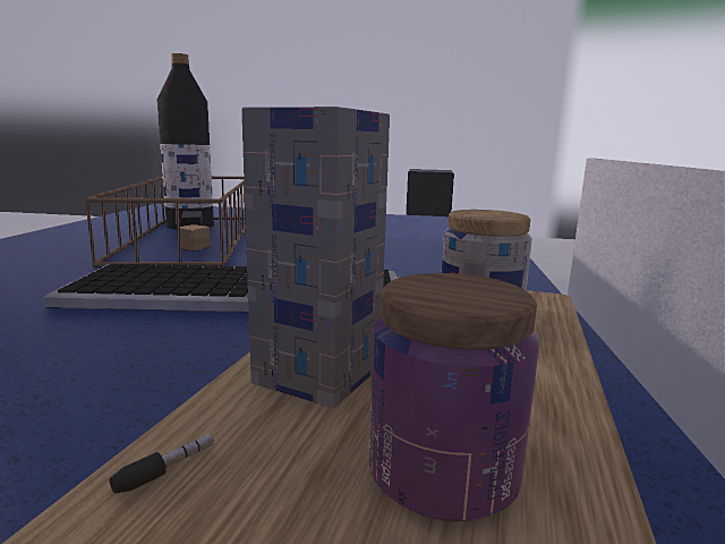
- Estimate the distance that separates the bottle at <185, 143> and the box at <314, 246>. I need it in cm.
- The distance is about 68.8 centimetres.
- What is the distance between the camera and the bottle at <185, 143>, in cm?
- 89.0 centimetres from the camera.
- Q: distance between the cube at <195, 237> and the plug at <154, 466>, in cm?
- 54.7 centimetres
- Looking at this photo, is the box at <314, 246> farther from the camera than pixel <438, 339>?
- Yes.
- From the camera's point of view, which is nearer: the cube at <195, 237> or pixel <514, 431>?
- Pixel <514, 431> is in front.
